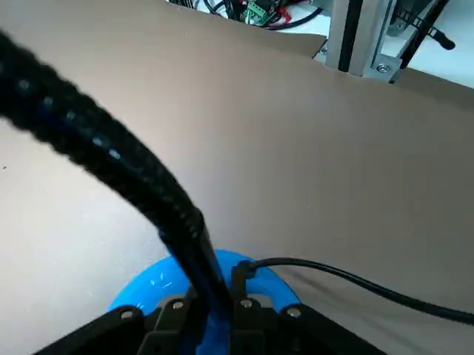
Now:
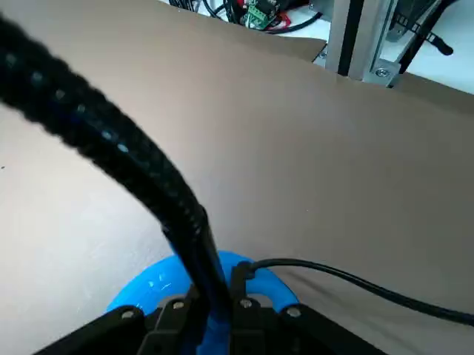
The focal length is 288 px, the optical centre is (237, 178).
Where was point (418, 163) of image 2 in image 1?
[420, 160]
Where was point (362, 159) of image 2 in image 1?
[363, 156]
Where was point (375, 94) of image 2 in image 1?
[376, 90]
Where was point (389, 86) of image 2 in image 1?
[390, 82]
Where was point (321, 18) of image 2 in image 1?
[322, 13]
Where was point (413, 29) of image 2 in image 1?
[414, 24]
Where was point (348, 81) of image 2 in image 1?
[349, 78]
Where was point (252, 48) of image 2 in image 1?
[251, 45]
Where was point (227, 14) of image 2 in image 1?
[227, 11]
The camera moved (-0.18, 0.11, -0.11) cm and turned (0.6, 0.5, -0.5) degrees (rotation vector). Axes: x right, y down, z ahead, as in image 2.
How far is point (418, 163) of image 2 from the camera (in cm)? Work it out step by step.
Match in image 1: (420, 160)
Lens distortion: small
Corrected for the turn = (420, 160) rotated by (-0.6, -0.5, 0.5) degrees = (417, 165)
Shift in y = 165 - 163 = 2 px, too small to triangulate
Depth by eye ≈ 20.3 cm
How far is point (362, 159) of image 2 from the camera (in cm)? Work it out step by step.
Match in image 1: (363, 156)
Lens distortion: small
Corrected for the turn = (363, 156) rotated by (-0.6, -0.5, 0.5) degrees = (360, 160)
Shift in x = 360 - 362 = -2 px, too small to triangulate
Depth by eye ≈ 21.1 cm
